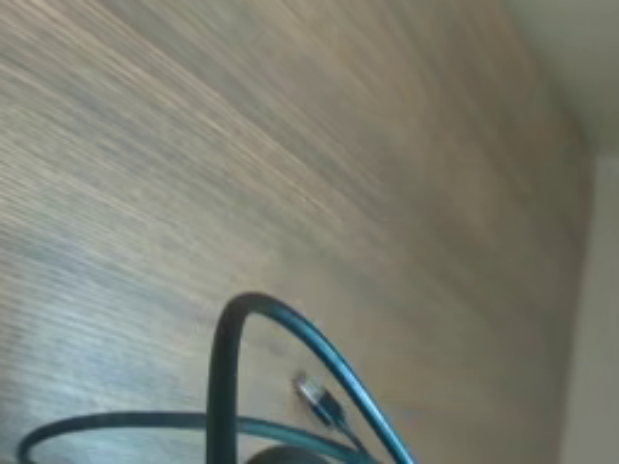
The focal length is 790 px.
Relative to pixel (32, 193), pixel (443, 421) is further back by 31.1 centimeters.
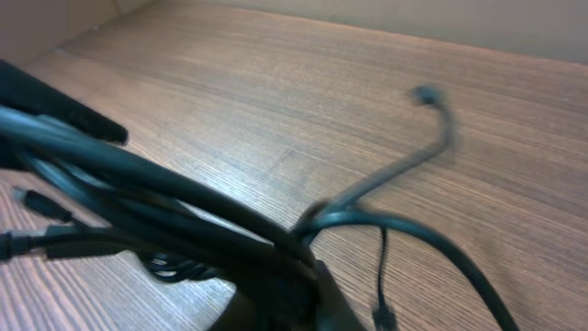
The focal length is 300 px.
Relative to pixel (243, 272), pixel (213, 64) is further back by 40.9 centimeters.
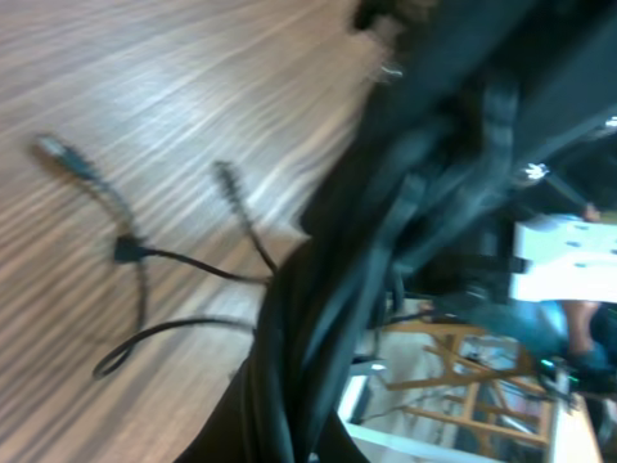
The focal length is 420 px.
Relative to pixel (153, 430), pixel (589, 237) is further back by 6.0 centimeters.
